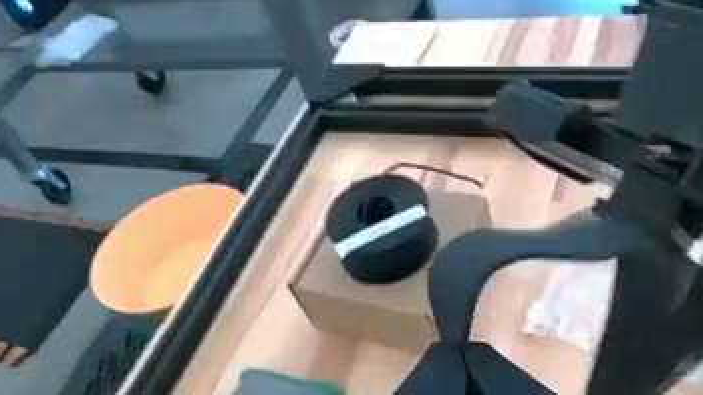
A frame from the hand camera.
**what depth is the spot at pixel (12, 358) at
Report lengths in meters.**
around 1.778m

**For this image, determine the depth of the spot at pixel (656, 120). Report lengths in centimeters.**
around 15.7cm

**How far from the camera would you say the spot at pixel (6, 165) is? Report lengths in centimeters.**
around 254.3cm

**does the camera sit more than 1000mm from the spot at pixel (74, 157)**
yes

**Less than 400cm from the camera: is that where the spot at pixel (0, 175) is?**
yes

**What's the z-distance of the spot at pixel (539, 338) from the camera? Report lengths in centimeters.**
around 40.4cm

